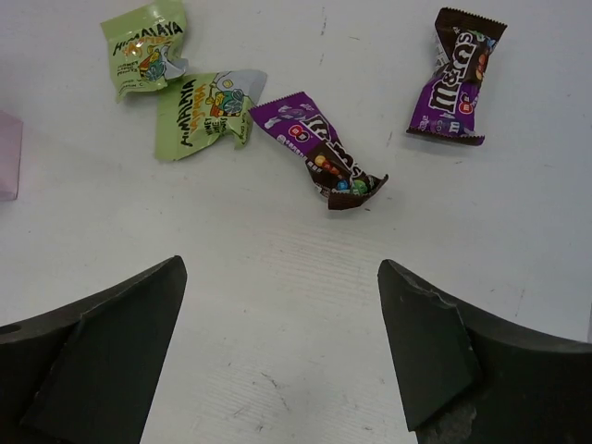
To be level with the lime-green packet @ (x=144, y=37), the gripper must still advance 286 millimeters.
The lateral move that lines the hand up with the lime-green packet @ (x=144, y=37) is 145 millimeters to the left.
From the fingertips, the distance to the purple packet @ (x=292, y=119) comes to 194 millimeters.
